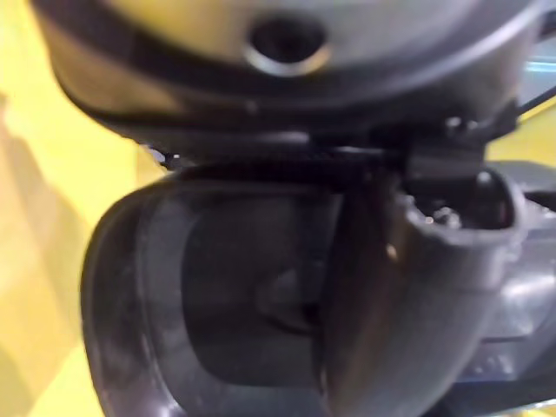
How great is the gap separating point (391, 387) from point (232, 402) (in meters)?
0.073

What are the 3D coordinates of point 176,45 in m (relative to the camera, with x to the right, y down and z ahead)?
(-0.019, -0.029, 0.043)

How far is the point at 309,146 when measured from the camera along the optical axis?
0.058 metres

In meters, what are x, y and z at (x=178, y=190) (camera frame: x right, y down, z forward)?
(-0.034, -0.009, 0.079)

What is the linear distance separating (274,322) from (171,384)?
49mm

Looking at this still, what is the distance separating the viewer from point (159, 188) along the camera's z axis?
78 millimetres

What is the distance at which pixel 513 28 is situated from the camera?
0.124ft

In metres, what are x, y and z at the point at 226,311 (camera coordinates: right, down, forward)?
(-0.023, 0.034, 0.098)

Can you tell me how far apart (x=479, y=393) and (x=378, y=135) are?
0.465 ft

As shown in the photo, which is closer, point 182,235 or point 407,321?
point 407,321

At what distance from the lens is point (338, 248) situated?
71 millimetres

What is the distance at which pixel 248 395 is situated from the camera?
107mm

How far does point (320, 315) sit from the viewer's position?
0.283 feet

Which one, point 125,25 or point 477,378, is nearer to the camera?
point 125,25

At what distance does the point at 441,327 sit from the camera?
51 mm

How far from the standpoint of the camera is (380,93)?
0.154 feet

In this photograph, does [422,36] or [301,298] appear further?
[301,298]

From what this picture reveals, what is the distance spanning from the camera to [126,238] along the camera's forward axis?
86 mm

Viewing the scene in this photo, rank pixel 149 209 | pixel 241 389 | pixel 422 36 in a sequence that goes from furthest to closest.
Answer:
pixel 241 389 → pixel 149 209 → pixel 422 36

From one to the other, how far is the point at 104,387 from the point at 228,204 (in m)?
0.075

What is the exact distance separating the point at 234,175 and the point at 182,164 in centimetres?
1.5

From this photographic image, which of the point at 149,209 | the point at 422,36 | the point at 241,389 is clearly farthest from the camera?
the point at 241,389

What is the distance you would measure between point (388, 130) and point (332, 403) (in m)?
0.078
